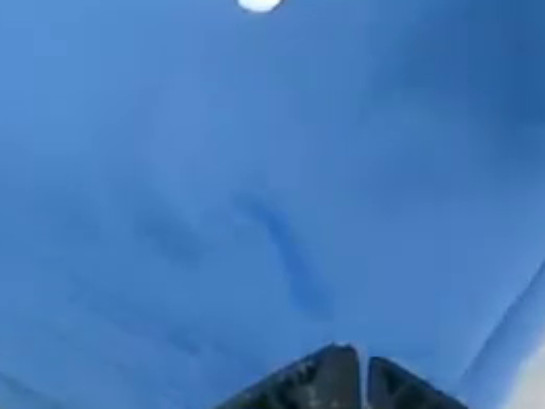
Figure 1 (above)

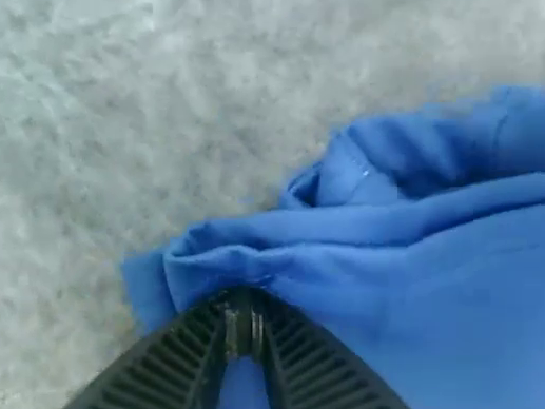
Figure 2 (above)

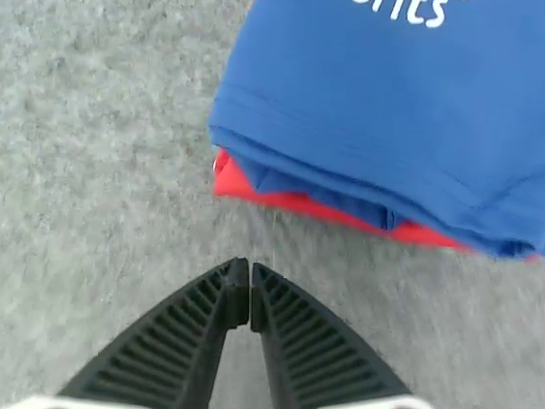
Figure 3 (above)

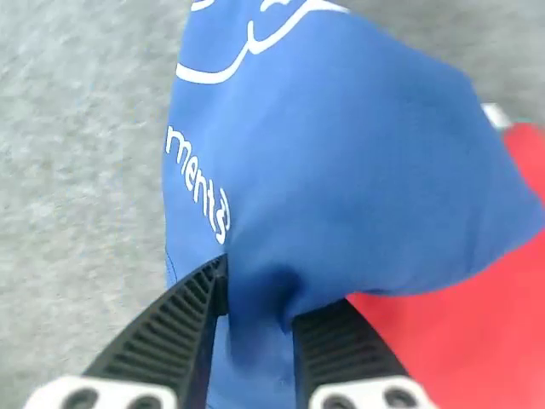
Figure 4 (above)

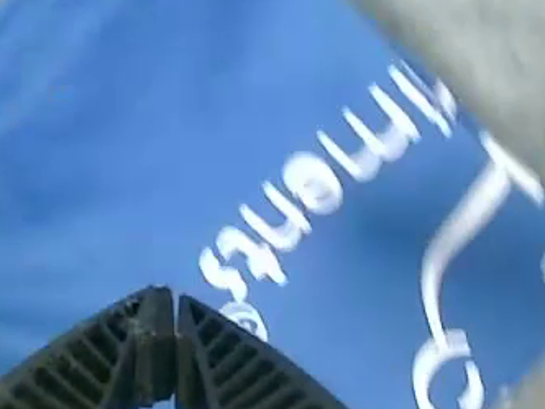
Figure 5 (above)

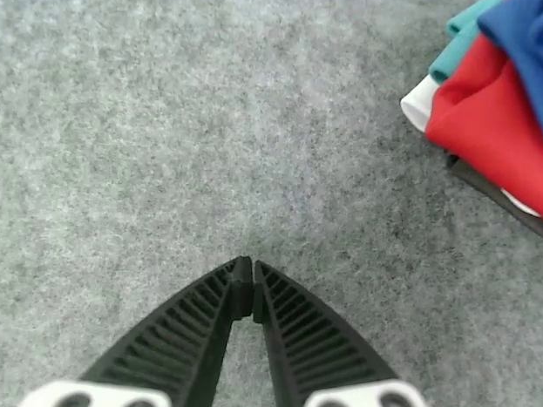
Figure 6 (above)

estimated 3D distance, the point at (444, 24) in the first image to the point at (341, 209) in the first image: 2 inches
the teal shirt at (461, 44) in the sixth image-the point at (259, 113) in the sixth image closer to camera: The teal shirt at (461, 44) in the sixth image
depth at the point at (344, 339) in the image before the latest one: 8 inches
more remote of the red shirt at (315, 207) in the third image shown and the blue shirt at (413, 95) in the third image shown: The red shirt
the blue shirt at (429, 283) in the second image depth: 5 inches
